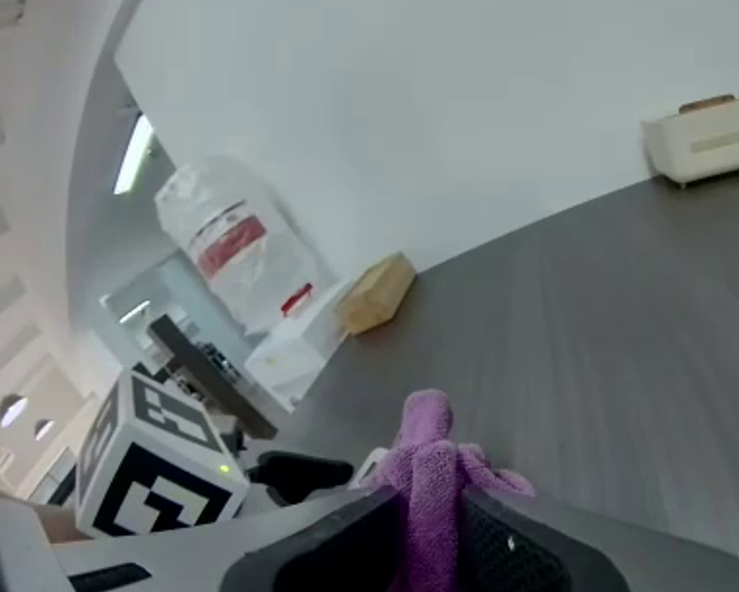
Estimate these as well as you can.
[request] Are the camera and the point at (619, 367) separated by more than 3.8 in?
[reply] Yes
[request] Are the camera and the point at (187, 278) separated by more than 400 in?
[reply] No
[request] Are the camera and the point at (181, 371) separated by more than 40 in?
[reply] Yes
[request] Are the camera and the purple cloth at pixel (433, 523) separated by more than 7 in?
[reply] No
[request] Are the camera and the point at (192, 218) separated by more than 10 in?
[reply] Yes
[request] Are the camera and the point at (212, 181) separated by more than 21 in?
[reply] Yes
